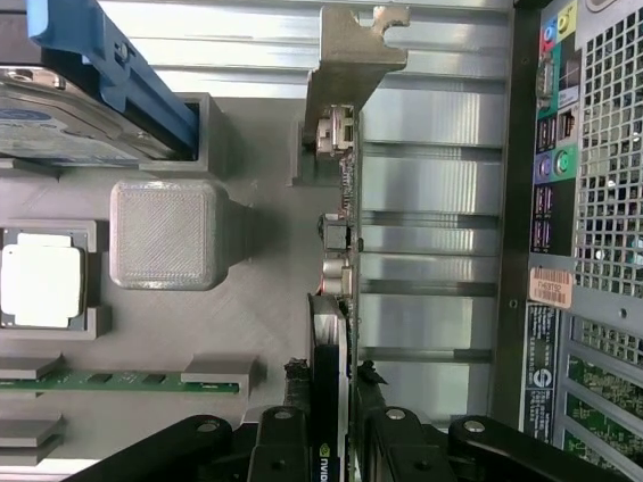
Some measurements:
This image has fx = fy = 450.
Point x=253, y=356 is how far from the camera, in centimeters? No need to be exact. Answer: Somewhere near 25 cm.
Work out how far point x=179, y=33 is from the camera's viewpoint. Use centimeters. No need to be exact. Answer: Depth: 25 cm.
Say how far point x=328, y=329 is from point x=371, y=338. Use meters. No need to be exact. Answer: About 0.13 m, straight-line.
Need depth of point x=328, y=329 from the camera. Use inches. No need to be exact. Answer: About 6 in from the camera.
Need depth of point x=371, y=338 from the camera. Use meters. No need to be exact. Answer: I'd say 0.26 m.
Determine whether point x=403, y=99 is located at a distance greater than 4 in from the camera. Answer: Yep.
